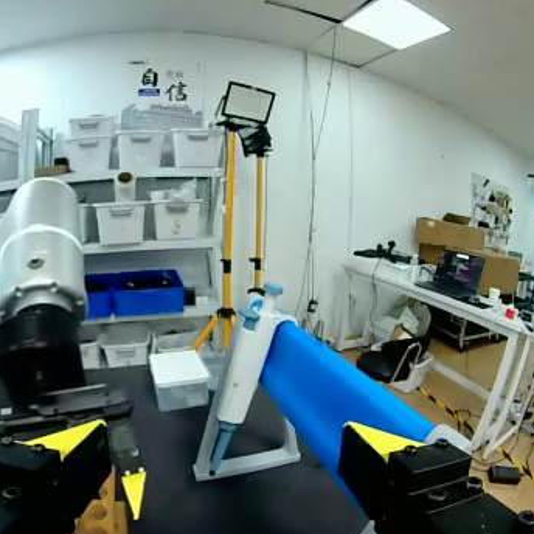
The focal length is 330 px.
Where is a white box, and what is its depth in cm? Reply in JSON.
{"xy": [180, 376], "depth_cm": 61.2}
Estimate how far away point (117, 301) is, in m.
1.778
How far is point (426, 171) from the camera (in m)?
2.741
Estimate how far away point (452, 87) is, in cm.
209.0
